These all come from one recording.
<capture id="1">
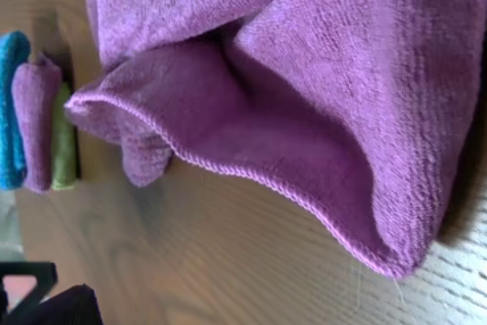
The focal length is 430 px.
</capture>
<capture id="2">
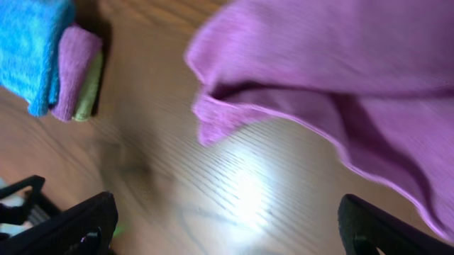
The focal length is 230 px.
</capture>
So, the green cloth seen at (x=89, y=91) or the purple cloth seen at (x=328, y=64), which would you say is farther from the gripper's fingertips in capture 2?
the green cloth
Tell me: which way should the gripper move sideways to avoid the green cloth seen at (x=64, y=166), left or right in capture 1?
right
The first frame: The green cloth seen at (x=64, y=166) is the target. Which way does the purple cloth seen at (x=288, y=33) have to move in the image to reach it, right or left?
left
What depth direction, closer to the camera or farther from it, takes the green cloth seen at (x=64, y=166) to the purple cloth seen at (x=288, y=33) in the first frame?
closer
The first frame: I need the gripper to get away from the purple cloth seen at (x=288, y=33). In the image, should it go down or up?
down
